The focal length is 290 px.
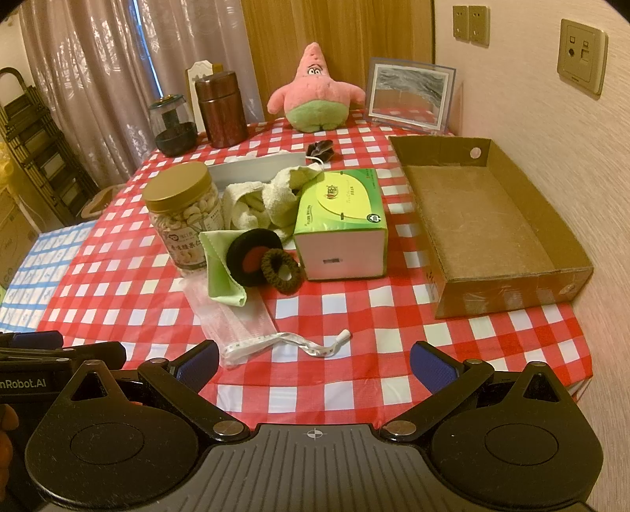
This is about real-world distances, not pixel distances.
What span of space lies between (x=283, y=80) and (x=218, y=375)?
2.505 ft

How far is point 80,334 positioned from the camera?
34.3 centimetres

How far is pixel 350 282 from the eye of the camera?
0.354m

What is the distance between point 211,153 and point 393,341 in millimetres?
651

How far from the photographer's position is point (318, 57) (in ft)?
2.005

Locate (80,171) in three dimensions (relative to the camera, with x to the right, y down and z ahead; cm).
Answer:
(-191.6, -83.3, 173.1)

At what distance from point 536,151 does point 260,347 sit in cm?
47.5

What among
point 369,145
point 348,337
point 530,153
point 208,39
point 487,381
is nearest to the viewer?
point 487,381

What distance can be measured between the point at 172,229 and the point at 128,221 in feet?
0.965

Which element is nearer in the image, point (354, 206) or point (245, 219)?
point (354, 206)

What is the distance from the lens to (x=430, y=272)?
0.999 ft

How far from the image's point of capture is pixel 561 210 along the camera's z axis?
29.1 cm

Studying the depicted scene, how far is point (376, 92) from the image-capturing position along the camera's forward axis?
623mm

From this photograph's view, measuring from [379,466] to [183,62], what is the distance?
190.5cm

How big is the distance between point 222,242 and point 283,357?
141 mm

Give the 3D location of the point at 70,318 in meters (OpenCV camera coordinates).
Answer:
(-0.412, 0.077, 0.366)

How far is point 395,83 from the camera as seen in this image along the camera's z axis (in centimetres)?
58.2

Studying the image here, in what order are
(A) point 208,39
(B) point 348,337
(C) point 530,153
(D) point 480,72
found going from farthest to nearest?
(A) point 208,39, (D) point 480,72, (C) point 530,153, (B) point 348,337

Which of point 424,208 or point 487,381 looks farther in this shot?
point 424,208

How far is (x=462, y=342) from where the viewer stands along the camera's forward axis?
10.96 inches

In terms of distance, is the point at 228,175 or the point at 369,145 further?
the point at 369,145

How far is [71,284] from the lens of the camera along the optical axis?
42.1 centimetres

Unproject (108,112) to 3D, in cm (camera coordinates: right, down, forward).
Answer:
(-139.0, -108.3, 140.1)
